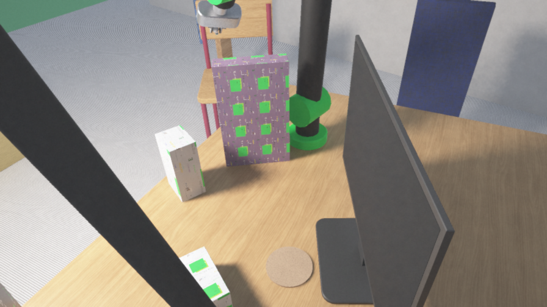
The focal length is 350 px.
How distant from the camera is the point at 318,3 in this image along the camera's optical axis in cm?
84.6

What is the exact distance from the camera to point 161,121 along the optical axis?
8.434 feet

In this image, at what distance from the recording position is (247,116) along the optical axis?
95.1 centimetres

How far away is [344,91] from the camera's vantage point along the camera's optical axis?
283.8 cm

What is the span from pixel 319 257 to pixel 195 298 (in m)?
0.403

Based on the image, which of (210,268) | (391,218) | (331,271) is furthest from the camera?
(331,271)

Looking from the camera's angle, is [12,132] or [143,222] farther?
[143,222]

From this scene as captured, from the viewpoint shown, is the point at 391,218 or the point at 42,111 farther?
the point at 391,218

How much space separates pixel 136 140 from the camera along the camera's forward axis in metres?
2.389

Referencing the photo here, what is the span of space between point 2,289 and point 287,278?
512 mm

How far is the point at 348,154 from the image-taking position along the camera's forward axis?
0.850m

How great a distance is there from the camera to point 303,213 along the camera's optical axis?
2.924 ft

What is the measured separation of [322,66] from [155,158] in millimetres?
1554

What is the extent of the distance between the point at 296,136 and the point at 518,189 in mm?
615

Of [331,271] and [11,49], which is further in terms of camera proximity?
[331,271]

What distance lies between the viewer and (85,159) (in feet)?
0.882

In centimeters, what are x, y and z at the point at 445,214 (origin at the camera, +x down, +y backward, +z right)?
(5.9, -34.3, 16.6)

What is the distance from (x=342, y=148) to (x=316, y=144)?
3.29 inches

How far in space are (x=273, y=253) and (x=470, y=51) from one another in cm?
132.2

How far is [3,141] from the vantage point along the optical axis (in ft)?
7.011

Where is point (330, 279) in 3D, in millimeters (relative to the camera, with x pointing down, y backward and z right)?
(261, -730, 118)

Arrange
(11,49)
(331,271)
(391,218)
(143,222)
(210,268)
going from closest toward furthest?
(11,49) < (143,222) < (391,218) < (210,268) < (331,271)

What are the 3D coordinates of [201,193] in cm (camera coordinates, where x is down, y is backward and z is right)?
(10.8, -95.9, -19.6)
